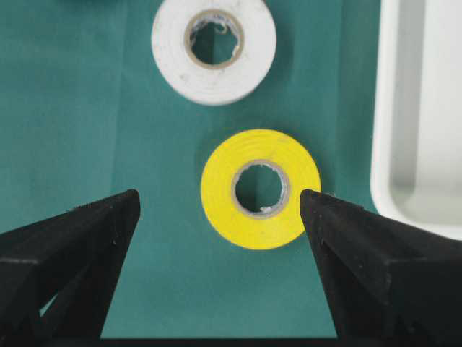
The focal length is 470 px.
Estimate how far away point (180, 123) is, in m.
0.292
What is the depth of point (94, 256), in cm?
11.5
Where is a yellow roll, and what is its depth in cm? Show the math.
Location: (259, 189)
Edges: (235, 243), (281, 133)
Size in pixels = sqrt((281 - 235)^2 + (243 - 133)^2) = 119 px
Physical size: about 7.2 cm
Depth = focal length * physical size / size in pixels = 470 * 7.2 / 119 = 28.4 cm
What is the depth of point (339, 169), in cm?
29.8
